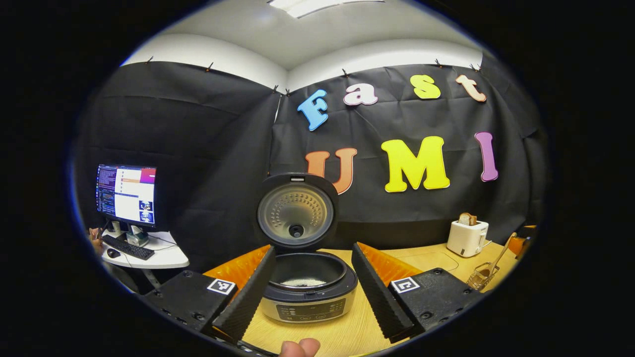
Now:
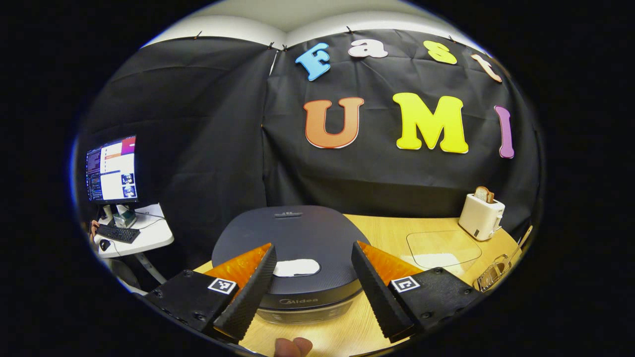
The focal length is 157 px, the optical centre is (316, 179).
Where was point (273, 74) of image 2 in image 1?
[277, 121]
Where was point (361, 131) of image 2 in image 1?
[354, 179]
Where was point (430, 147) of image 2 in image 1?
[415, 187]
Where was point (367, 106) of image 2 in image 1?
[360, 156]
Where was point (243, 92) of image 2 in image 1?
[251, 140]
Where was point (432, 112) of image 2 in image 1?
[416, 155]
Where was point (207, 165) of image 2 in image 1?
[219, 205]
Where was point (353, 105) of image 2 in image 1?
[348, 156]
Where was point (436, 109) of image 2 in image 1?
[419, 152]
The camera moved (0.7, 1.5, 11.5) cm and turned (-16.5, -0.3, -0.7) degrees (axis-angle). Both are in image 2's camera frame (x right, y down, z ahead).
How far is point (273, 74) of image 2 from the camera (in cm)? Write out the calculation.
Same point in image 1: (277, 121)
Lens distortion: too large to triangulate
Depth by eye ≈ 78.3 cm
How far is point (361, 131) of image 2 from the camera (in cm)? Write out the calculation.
Same point in image 1: (354, 179)
Lens distortion: too large to triangulate
Depth by eye ≈ 63.0 cm
